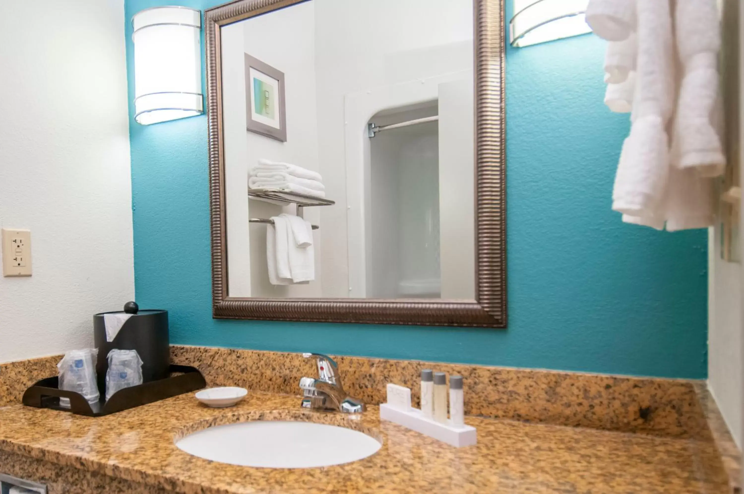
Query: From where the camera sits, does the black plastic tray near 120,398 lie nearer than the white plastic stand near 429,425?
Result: no
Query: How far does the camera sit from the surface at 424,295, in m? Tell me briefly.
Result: Looks like 1.18 m.
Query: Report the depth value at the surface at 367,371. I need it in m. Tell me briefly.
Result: I'd say 1.23 m.
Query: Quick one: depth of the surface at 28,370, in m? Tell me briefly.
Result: About 1.31 m.
